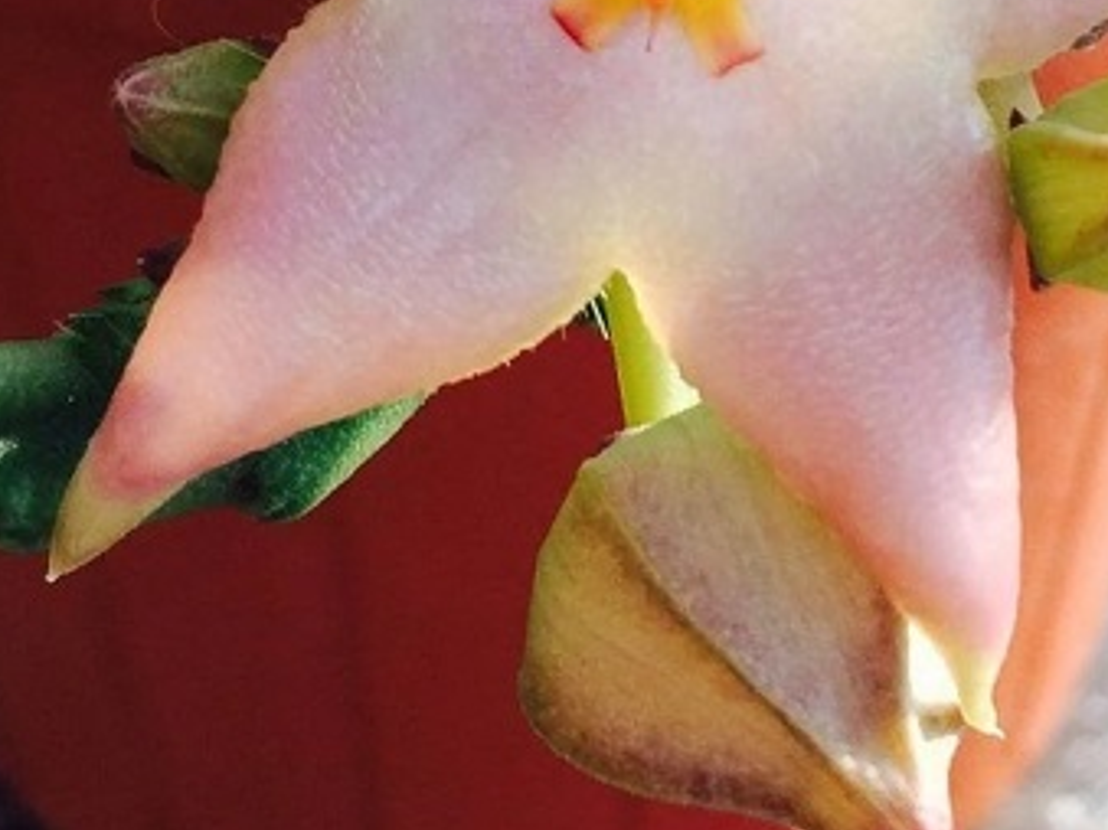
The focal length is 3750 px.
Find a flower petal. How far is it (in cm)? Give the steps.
Location: (861, 341)
Endpoints: (795, 145), (985, 713)
Size in pixels = √((985 - 795)² + (713 - 145)²) = 599 px
Physical size ≈ 2.3 cm
Distance from the camera = focal length × physical size / size in pixels = 3750 × 2.3 / 599 = 14.4 cm
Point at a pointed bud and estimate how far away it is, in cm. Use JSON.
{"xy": [737, 651], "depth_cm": 14.3}
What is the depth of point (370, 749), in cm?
22.4
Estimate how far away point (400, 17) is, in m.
0.144
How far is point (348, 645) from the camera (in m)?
0.217
